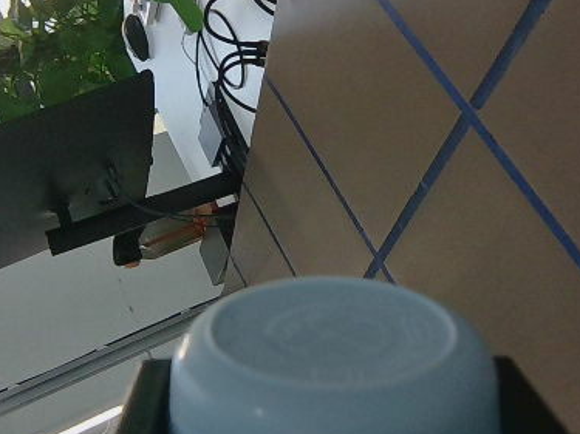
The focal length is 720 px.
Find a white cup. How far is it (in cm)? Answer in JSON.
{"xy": [324, 388], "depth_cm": 10.9}
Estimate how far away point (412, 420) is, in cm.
10.8
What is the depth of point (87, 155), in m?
1.05
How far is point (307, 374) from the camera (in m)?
0.12
